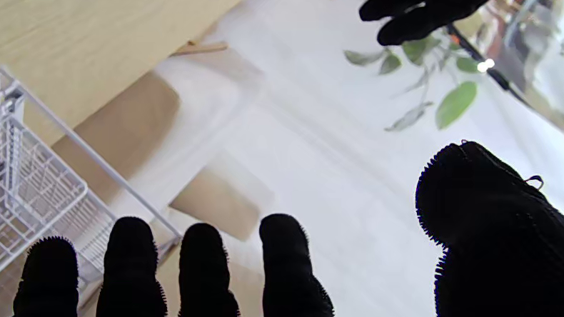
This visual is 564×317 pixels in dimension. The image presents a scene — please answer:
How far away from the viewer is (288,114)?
760mm

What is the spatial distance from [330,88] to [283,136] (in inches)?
7.09

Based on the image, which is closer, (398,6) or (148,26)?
(398,6)

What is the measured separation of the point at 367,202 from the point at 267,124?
24.2 centimetres

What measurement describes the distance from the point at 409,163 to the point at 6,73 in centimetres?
77.6

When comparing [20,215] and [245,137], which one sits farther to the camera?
[245,137]

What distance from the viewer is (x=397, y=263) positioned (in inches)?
29.39

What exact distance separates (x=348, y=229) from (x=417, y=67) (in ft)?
1.601

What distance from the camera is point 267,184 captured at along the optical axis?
669mm

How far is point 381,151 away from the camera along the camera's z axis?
0.841m

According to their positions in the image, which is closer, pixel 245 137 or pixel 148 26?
pixel 148 26

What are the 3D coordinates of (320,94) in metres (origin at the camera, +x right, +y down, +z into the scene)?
(0.077, -0.132, 0.821)

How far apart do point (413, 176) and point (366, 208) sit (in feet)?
0.522

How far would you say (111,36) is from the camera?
367 millimetres

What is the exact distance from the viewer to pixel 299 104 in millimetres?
784

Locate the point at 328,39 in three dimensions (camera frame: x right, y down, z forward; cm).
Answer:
(9.9, -26.6, 88.8)

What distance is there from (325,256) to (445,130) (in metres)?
0.481

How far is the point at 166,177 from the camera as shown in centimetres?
57.4

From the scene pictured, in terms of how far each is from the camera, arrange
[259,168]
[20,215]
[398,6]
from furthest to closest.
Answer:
[259,168] > [20,215] > [398,6]

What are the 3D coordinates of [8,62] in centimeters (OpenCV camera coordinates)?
(-19.2, -6.8, 25.1)

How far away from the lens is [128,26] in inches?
15.16

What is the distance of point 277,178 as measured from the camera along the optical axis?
0.686m

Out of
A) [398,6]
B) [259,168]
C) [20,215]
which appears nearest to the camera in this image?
[398,6]
